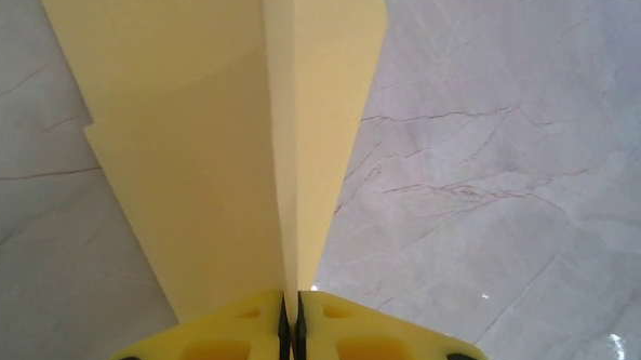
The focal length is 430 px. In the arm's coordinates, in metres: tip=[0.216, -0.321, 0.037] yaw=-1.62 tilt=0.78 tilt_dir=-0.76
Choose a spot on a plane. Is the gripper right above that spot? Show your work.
Plane: pixel (221, 75)
Going straight down, the gripper lands at: (252, 295)
Error right in the picture ~ -0.009 m
Error up in the picture ~ 0.057 m
Picture right, in the arm's axes = (cos(yaw), sin(yaw)) = (cos(-1.62), sin(-1.62)) = (-0.049, -0.999)
Picture up, in the arm's axes = (-sin(yaw), cos(yaw)) = (0.999, -0.049)
Move = error right * picture right + error up * picture up = -0.009 * (-0.049, -0.999) + 0.057 * (0.999, -0.049) = (0.057, 0.006) m
Goal = tip + move = (0.216, -0.321) + (0.057, 0.006) = (0.273, -0.315) m
Length of the move = sqrt(0.057**2 + 0.006**2) = 0.057 m
Lined up (within 0.02 m)? 0.057 >= 0.02, so no
